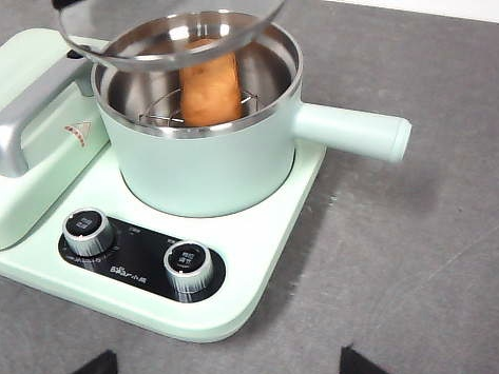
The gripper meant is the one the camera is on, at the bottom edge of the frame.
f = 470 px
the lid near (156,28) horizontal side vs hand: Left
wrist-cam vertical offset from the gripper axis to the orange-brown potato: 0.061 m up
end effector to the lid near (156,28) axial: 0.332 m
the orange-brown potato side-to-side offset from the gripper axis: 0.012 m left
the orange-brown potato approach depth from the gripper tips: 0.265 m
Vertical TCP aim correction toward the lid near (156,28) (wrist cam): Up
